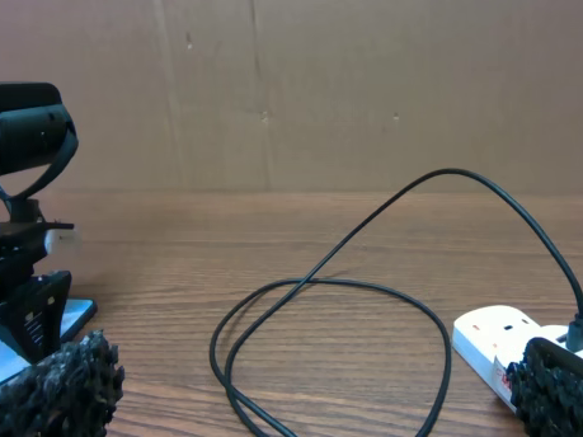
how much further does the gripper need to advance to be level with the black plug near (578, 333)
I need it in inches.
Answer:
The black plug near (578, 333) is 4.9 in ahead.
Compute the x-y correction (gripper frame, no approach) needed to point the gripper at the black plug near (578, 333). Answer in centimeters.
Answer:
The gripper should go 15.6 cm to the right and 10.4 cm down.
